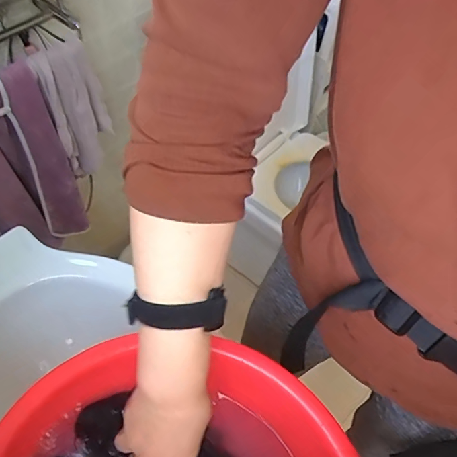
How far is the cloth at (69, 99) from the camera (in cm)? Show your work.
Edges: (40, 47), (94, 173)
True size ≈ 26.9 cm
Size in the image = √((94 - 40)² + (173 - 47)²) = 137 px
Focal length ≈ 420 px
Distance from the camera = focal length · true size / size in the image = 420 · 26.9 / 137 = 82.5 cm
